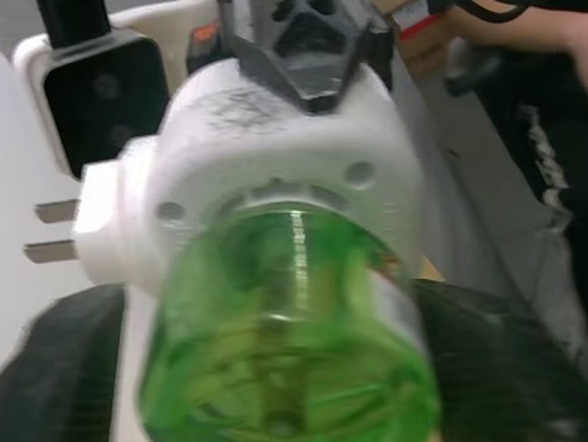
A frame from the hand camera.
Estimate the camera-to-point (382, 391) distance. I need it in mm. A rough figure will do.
78 mm
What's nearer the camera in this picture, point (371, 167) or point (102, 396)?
point (102, 396)
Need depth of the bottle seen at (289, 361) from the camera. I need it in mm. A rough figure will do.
78 mm
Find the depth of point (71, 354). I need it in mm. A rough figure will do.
68 mm
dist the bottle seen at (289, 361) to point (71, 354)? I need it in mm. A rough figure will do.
28 mm
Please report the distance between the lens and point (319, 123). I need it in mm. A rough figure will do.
94 mm
